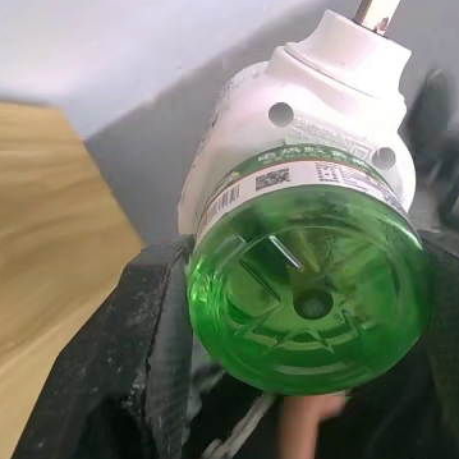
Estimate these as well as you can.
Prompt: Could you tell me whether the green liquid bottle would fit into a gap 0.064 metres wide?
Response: yes

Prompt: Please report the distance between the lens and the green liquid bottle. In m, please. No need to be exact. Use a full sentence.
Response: From the viewpoint of this photo, the green liquid bottle is 0.09 metres away.

